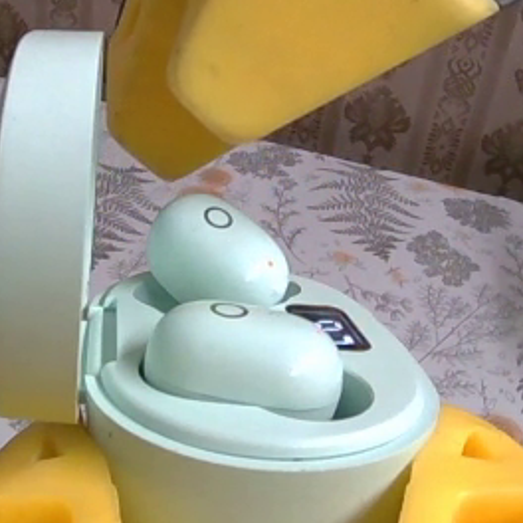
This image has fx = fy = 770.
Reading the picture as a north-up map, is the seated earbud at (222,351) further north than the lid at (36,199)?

No

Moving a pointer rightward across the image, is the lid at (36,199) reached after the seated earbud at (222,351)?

No

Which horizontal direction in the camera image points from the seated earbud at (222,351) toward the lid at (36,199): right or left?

Left

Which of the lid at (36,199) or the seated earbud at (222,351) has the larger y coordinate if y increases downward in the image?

The seated earbud

